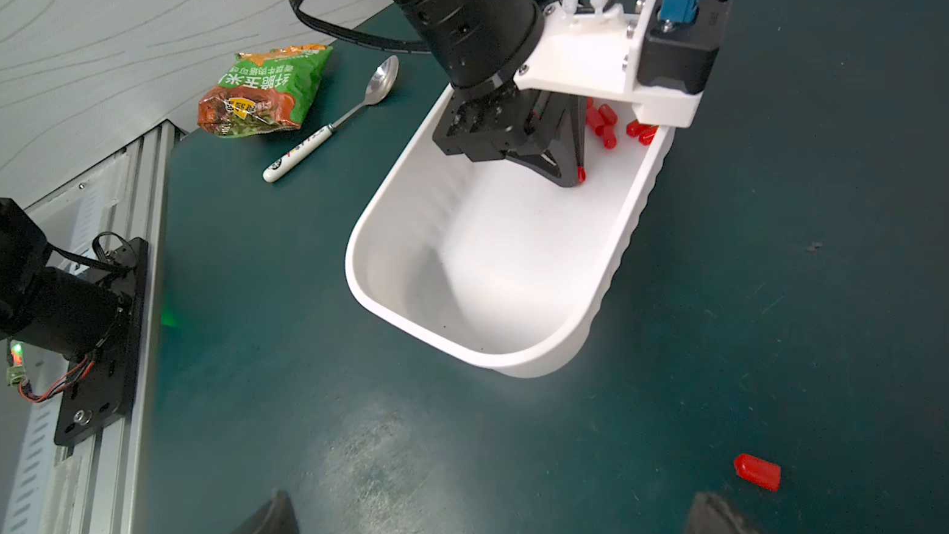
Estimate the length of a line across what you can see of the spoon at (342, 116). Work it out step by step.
Physical span ≈ 18.2 cm
Edge pixels: (271, 182), (398, 66)
Apparent span = sqrt((398 - 271)^2 + (182 - 66)^2) = 172 px
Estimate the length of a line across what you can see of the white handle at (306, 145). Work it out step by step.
Physical span ≈ 8.8 cm
Edge pixels: (265, 179), (331, 126)
Apparent span = sqrt((331 - 265)^2 + (179 - 126)^2) = 85 px
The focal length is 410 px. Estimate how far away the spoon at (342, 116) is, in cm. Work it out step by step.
Distance = focal length * physical span / apparent span = 410 * 18.2 / 172 = 43.4 cm
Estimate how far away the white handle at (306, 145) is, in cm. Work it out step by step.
Distance = focal length * physical span / apparent span = 410 * 8.8 / 85 = 42.4 cm
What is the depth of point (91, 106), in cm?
53.3
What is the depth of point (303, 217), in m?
0.409
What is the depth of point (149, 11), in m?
0.494
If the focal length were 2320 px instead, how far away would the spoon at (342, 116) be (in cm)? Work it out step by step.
Distance = focal length * physical span / apparent span = 2320 * 18.2 / 172 = 245.5 cm
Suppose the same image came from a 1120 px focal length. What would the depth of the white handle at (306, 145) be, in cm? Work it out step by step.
Distance = focal length * physical span / apparent span = 1120 * 8.8 / 85 = 116.0 cm
